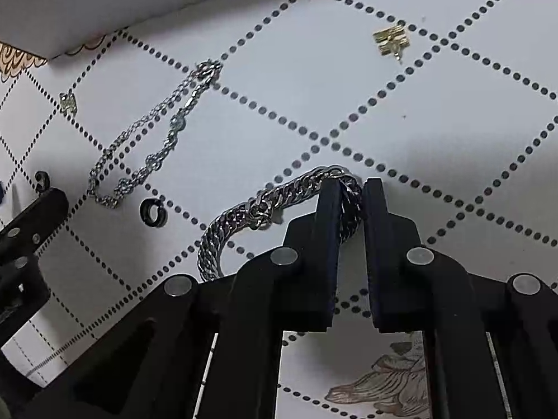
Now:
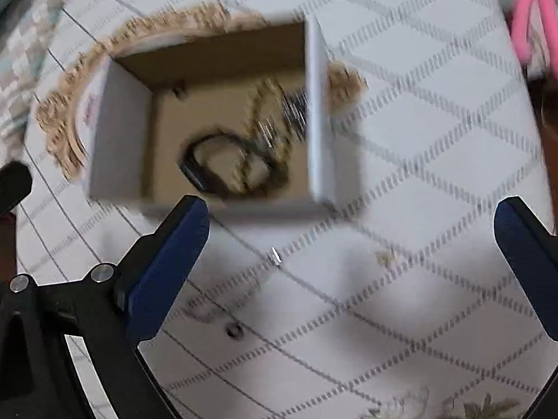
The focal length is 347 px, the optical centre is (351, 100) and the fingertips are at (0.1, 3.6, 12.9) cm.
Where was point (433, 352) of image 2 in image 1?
[495, 219]
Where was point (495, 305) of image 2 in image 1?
out of view
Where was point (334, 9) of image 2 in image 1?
out of view
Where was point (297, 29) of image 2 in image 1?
out of view
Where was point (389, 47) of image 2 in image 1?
out of view
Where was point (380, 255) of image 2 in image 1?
[383, 37]
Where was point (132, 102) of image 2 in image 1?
out of view
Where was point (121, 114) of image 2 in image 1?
out of view
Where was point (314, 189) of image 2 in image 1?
out of view
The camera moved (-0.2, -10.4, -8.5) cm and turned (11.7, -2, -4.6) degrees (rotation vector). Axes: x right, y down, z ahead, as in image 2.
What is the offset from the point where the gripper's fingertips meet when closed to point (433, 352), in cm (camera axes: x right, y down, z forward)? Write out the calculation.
In image 1: (495, 219)
Lens distortion: too large to triangulate
Depth by eye ≈ 19.4 cm
Right of the camera ≈ 5.8 cm
Down from the camera ≈ 18.0 cm
From the fingertips = (right, down, depth) - fingertips = (5.8, 18.0, 19.4) - (0.1, 3.6, 12.9) = (5.7, 14.4, 6.5) cm
Is that point where the fingertips would close? no
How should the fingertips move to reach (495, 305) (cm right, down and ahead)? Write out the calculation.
In image 1: out of view, so can't triangulate
Depth by eye ≈ 20.2 cm
Right of the camera ≈ 10.3 cm
Down from the camera ≈ 14.7 cm
From the fingertips = (right, down, depth) - fingertips = (10.3, 14.7, 20.2) - (0.1, 3.6, 12.9) = (10.2, 11.1, 7.3) cm
Is that point where the fingertips would close? no
